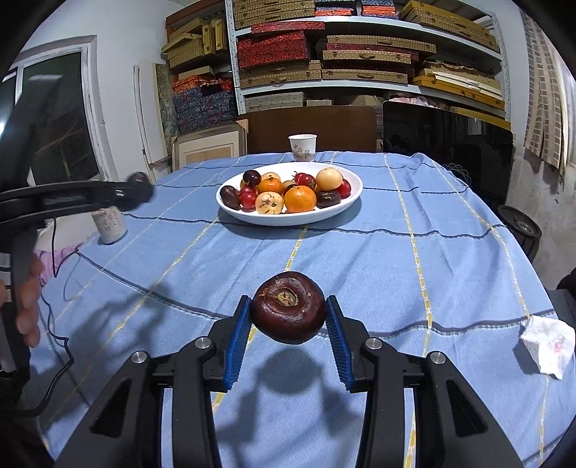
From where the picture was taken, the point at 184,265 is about 27.2 centimeters away.
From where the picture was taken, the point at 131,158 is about 116.1 centimeters away.
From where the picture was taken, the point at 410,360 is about 7.0 centimeters away.
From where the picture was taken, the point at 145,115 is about 115.2 centimeters away.
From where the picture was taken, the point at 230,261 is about 27.1 centimeters away.
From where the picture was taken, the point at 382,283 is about 21.7 centimeters away.
